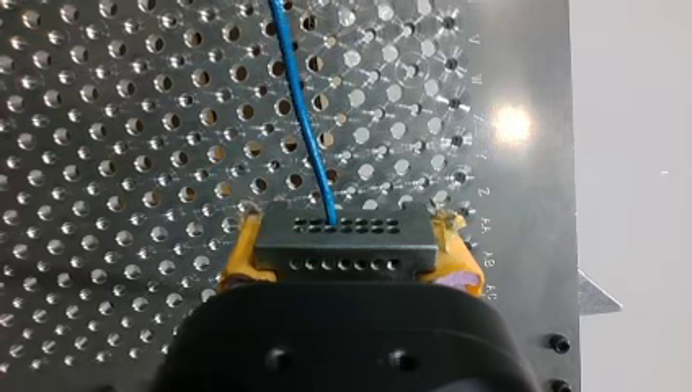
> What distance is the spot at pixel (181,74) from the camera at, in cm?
25.7 cm
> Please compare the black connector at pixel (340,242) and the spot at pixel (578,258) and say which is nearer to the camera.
the black connector at pixel (340,242)
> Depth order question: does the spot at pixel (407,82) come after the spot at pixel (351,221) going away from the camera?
yes
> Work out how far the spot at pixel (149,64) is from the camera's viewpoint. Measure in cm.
25.6 cm
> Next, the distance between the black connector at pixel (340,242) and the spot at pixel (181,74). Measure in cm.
18.2 cm
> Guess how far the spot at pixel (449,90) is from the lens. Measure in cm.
25.8 cm
